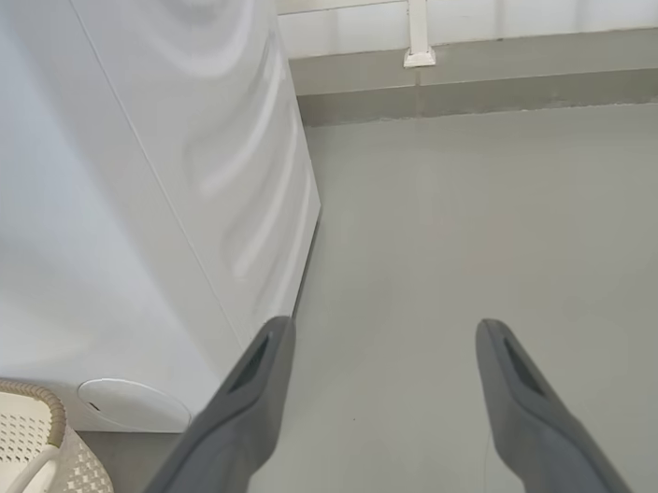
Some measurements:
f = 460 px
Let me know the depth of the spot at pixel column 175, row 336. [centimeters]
about 35.8 cm
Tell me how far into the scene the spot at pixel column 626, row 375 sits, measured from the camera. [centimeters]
about 42.3 cm
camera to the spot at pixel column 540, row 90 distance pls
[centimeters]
about 81.9 cm
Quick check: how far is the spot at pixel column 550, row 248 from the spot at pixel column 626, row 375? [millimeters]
about 196 mm
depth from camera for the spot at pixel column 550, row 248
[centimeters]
about 57.2 cm
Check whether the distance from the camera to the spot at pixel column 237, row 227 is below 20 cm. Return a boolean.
false
